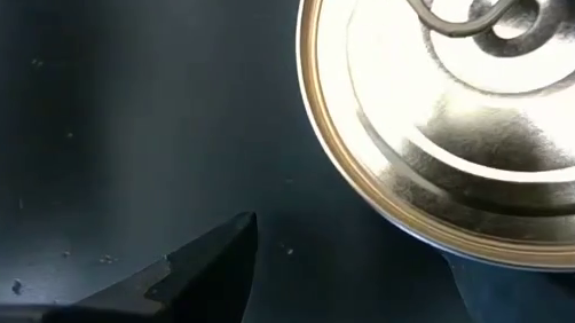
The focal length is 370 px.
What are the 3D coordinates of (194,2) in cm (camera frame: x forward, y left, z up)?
(12.1, 3.0, 5.1)

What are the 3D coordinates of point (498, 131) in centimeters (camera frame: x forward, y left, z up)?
(9.3, -5.6, 0.8)

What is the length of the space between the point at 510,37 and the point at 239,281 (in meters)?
0.10

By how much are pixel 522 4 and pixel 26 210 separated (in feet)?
0.56

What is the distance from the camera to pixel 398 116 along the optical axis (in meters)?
0.10

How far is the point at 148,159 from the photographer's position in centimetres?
12.4

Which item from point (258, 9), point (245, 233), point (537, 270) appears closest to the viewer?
point (537, 270)

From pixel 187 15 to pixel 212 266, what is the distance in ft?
0.28

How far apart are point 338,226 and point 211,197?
0.04m

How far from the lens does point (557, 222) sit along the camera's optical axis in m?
0.08

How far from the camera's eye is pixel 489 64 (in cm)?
9.6

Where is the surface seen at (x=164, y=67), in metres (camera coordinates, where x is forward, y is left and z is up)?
(0.123, 0.039, 0.031)

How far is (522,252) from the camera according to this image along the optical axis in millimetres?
72

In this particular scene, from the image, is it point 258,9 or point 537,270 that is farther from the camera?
point 258,9

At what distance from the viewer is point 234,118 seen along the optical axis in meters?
0.12

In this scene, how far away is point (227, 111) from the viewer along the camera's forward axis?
0.12m

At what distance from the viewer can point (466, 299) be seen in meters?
0.09

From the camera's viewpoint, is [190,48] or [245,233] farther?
[190,48]

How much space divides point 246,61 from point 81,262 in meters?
0.09

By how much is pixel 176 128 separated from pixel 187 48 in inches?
1.02

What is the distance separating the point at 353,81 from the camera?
105 mm

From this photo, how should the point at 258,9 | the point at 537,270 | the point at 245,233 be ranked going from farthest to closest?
the point at 258,9 → the point at 245,233 → the point at 537,270
